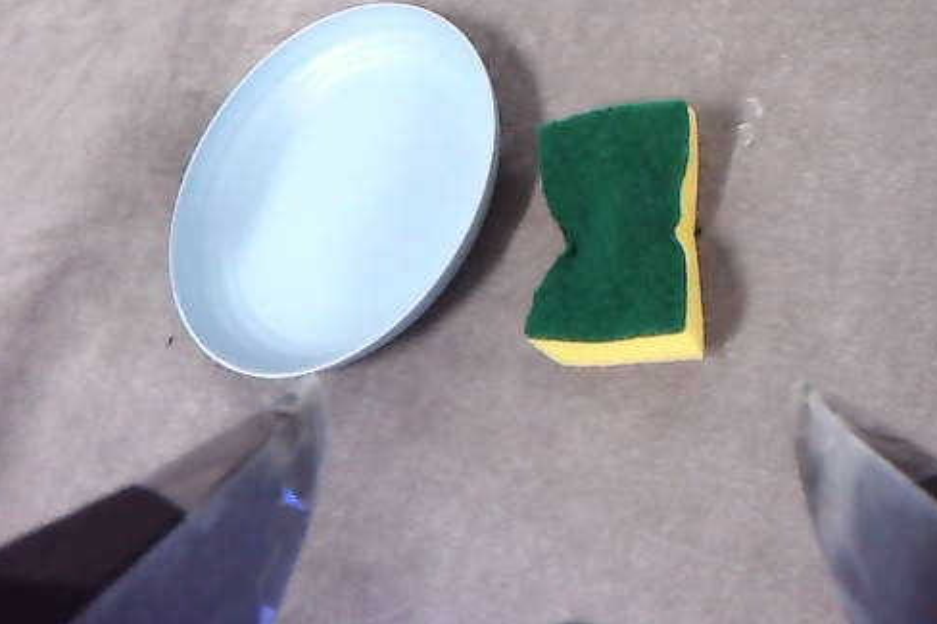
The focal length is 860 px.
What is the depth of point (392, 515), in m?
0.37
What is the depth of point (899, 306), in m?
0.31
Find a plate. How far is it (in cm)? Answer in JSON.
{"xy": [333, 214], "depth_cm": 44.7}
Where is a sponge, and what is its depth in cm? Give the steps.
Pixel: (623, 233)
Endpoints: (606, 108), (616, 363)
Size in pixels = sqrt((616 - 606)**2 + (363 - 108)**2) = 255 px
Physical size ~ 10.3 cm
Depth = focal length * physical size / size in pixels = 860 * 10.3 / 255 = 34.7 cm
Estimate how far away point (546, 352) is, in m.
0.35
